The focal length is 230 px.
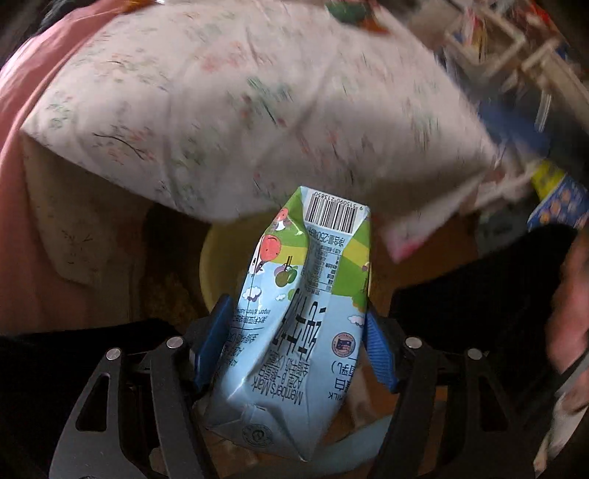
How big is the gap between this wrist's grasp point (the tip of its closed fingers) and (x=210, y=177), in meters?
0.11

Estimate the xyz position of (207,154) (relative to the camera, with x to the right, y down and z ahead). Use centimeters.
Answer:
(-6.1, -6.1, 14.5)

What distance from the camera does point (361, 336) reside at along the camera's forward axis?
0.09 meters

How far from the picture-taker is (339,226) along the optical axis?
4.49 inches

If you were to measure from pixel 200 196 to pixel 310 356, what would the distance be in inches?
6.26

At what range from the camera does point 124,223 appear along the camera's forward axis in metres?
0.26

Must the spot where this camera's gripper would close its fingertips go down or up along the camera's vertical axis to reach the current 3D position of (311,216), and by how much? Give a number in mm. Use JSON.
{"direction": "up", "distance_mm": 47}

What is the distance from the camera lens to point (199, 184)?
0.558 feet

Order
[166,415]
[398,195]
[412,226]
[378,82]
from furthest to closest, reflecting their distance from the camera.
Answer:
[412,226] → [398,195] → [378,82] → [166,415]

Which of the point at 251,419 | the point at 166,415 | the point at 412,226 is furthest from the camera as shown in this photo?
the point at 412,226

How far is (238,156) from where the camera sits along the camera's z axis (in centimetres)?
15.0

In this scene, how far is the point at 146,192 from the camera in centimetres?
17.6

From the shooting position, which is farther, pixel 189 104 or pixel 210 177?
pixel 210 177

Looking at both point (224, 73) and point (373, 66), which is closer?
point (224, 73)

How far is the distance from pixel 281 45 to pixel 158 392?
0.758 feet

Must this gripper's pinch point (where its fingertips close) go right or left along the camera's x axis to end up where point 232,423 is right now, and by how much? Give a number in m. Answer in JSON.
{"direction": "left", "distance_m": 0.022}

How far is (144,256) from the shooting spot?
36.2 centimetres

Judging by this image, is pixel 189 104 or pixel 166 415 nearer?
pixel 166 415

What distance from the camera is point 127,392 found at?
0.05 metres

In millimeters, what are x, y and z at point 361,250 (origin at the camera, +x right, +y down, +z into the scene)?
(34, 5, 108)

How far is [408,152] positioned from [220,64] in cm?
16.1

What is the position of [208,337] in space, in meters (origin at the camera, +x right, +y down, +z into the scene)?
(-0.032, 0.037, 0.077)

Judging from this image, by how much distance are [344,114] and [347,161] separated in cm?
3.9

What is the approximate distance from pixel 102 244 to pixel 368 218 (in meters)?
0.29

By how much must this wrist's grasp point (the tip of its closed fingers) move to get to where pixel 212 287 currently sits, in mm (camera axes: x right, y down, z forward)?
(-93, 20, 117)

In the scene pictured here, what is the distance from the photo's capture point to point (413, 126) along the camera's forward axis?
0.485 feet

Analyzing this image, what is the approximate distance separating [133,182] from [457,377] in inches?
9.66
